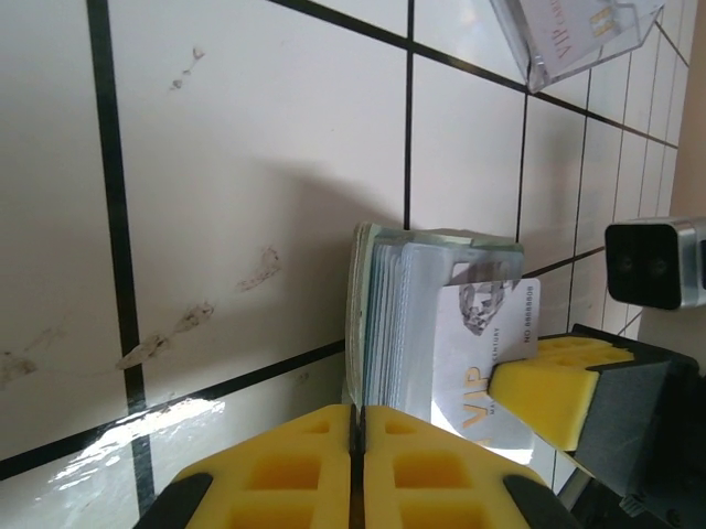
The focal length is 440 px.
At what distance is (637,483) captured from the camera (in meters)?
0.18

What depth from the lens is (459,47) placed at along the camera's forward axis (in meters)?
0.17

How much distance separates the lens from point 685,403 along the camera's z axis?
184 mm

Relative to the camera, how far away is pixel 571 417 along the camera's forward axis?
16.8 centimetres

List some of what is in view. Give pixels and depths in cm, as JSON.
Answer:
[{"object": "card", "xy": [477, 332], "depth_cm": 18.1}]

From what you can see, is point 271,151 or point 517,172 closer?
point 271,151

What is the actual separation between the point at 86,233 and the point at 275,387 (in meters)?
0.07

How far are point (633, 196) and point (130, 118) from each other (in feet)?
1.53

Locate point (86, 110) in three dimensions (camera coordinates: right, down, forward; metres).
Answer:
(-0.051, -0.030, 0.084)

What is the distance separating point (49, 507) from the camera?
0.288ft

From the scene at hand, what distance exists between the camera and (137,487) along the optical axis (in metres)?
0.10

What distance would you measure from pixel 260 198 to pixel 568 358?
0.15m

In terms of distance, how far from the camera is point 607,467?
176 millimetres

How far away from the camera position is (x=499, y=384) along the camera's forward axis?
187mm

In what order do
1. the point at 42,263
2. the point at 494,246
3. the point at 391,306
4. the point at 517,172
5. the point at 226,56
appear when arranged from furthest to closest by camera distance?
the point at 517,172 > the point at 494,246 > the point at 391,306 > the point at 226,56 > the point at 42,263

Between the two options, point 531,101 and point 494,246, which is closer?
point 494,246

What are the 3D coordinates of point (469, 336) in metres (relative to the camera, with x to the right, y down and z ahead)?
(0.049, 0.029, 0.180)

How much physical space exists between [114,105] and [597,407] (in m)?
0.19
